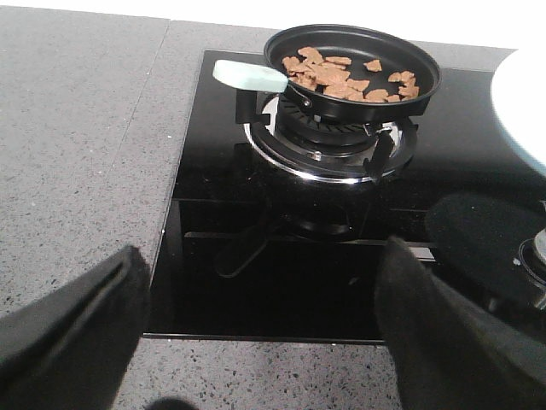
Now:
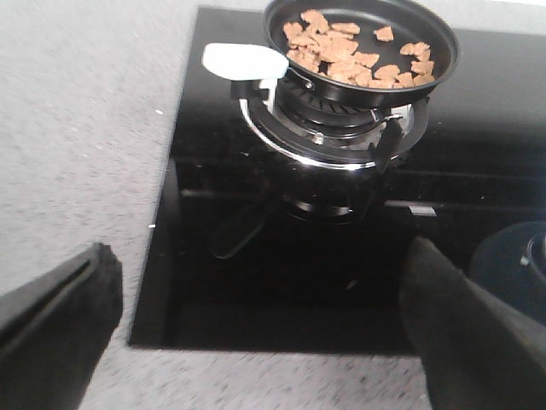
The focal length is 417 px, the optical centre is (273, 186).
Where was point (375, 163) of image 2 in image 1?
[371, 177]
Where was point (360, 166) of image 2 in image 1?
[356, 180]
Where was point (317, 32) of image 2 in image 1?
[313, 63]
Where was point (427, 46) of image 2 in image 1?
[412, 74]
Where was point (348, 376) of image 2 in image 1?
[354, 363]
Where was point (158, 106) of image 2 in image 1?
[168, 131]
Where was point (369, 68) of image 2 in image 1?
[361, 92]
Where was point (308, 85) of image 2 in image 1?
[306, 103]
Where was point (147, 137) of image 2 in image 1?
[158, 157]
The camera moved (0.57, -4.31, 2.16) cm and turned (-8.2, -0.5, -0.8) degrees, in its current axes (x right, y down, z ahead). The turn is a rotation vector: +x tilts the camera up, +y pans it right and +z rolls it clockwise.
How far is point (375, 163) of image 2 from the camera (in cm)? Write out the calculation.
Same point in image 1: (371, 177)
Lens distortion: small
Corrected for the turn = (371, 177) rotated by (8.2, 0.5, 0.8) degrees = (377, 118)
Shift in y = 118 - 163 = -45 px
Pixels from centre = 118 - 186 = -68 px
Depth = (focal length · move down - pixels from centre · move ahead) / shift = (417 · (-4.31) - (-68) · 2.16) / (-45) = (-1797.27 - (-146.88)) / (-45) = -1650.39 / (-45) = 36.7 cm
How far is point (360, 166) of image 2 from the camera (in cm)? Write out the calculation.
Same point in image 1: (356, 180)
Lens distortion: small
Corrected for the turn = (356, 180) rotated by (8.2, 0.5, 0.8) degrees = (361, 121)
Shift in y = 121 - 166 = -45 px
Pixels from centre = 121 - 186 = -65 px
Depth = (focal length · move down - pixels from centre · move ahead) / shift = (417 · (-4.31) - (-65) · 2.16) / (-45) = (-1797.27 - (-140.4)) / (-45) = -1656.87 / (-45) = 36.8 cm
